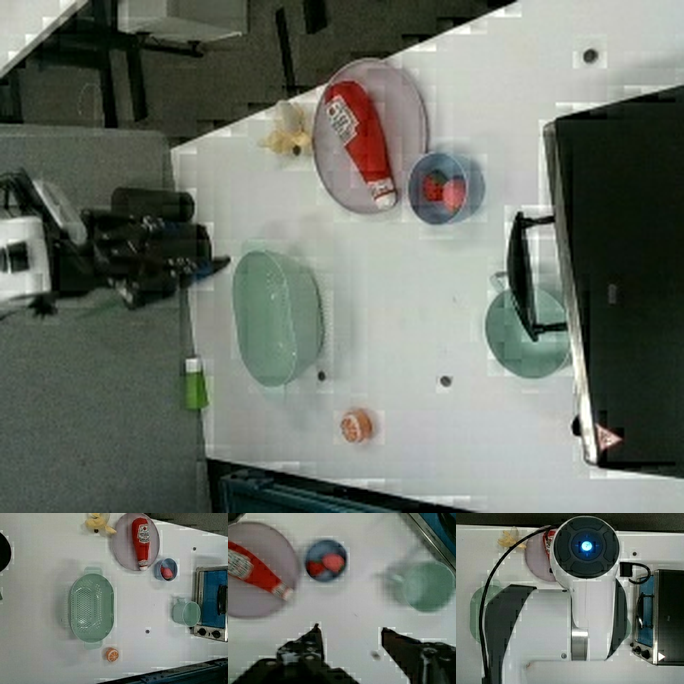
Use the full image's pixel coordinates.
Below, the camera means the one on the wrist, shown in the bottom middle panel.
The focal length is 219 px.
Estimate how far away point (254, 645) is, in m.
0.588
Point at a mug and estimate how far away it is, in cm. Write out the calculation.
Location: (428, 586)
Opposite edges: (415, 564), (435, 610)
Apparent span = √((435 − 415)² + (610 − 564)²) = 50 px
Physical span ≈ 13.0 cm
Distance from the camera = focal length × physical span ÷ apparent span = 219 × 13.0 ÷ 50 = 56.9 cm
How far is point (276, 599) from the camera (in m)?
0.581
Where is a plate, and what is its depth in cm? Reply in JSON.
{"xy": [237, 600], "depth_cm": 57.9}
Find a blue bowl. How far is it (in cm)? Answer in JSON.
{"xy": [321, 548], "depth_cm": 58.8}
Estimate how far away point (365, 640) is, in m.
0.587
